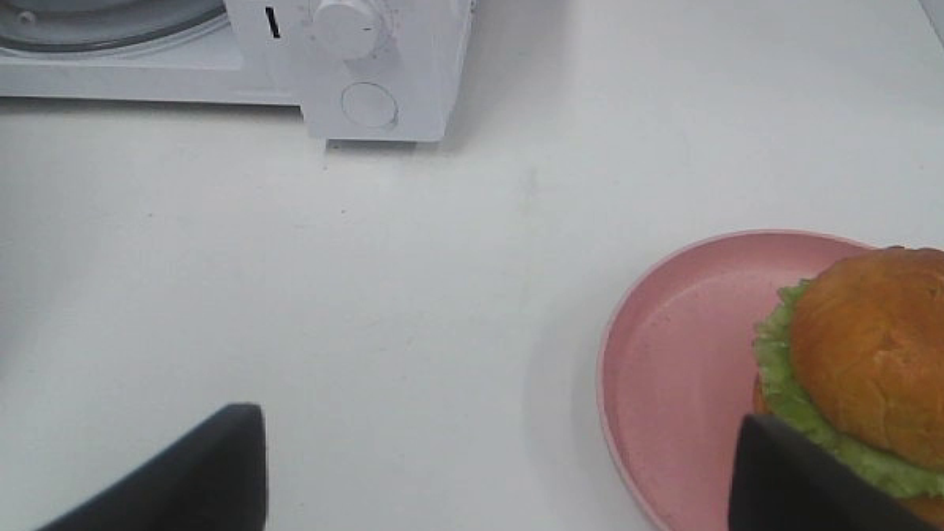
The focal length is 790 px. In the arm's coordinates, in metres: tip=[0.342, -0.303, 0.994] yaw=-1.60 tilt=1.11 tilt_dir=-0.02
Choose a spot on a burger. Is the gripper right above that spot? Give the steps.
Burger: at (902, 357)
Where the gripper would land: below the picture
Error right in the picture: about 0.131 m
Error up in the picture: about 0.095 m
Picture right, in the arm's axes = (cos(yaw), sin(yaw)) = (cos(-1.60), sin(-1.60)) = (-0.029, -1.000)
Picture up, in the arm's axes = (-sin(yaw), cos(yaw)) = (1.000, -0.029)
Move = error right * picture right + error up * picture up = 0.131 * (-0.029, -1.000) + 0.095 * (1.000, -0.029) = (0.091, -0.134) m
Goal = tip + move = (0.342, -0.303) + (0.091, -0.134) = (0.433, -0.437) m
Distance to move = sqrt(0.091^2 + (-0.134)^2) = 0.162 m
Lined up (within 0.02 m)? 0.162 >= 0.02, so no
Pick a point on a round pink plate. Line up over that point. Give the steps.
Round pink plate: at (666, 367)
Where the gripper would land: below the picture
Error right in the picture: about 0.080 m
Error up in the picture: about 0.169 m
Picture right, in the arm's axes = (cos(yaw), sin(yaw)) = (cos(-1.60), sin(-1.60)) = (-0.029, -1.000)
Picture up, in the arm's axes = (-sin(yaw), cos(yaw)) = (1.000, -0.029)
Move = error right * picture right + error up * picture up = 0.080 * (-0.029, -1.000) + 0.169 * (1.000, -0.029) = (0.167, -0.085) m
Goal = tip + move = (0.342, -0.303) + (0.167, -0.085) = (0.509, -0.388) m
Distance to move = sqrt(0.167^2 + (-0.085)^2) = 0.187 m
Lined up before moving (within 0.02 m)? 0.187 >= 0.02, so no
